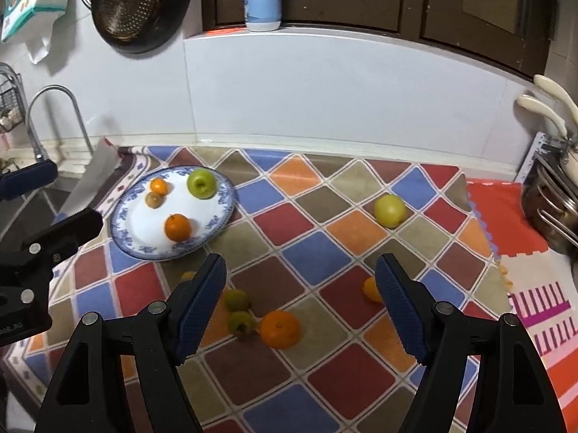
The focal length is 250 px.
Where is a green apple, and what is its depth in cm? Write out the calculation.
Location: (202, 183)
Endpoints: (202, 168), (202, 199)
Apparent size = 199 - 168 = 31 px
Physical size ≈ 4.9 cm
Depth = focal length × physical size / apparent size = 250 × 4.9 / 31 = 39.5 cm
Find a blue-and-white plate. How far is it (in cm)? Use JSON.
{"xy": [135, 224], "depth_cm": 34.6}
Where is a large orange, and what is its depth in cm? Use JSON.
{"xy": [279, 326], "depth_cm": 21.9}
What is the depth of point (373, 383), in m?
0.19
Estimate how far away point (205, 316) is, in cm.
8.3
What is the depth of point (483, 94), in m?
0.36
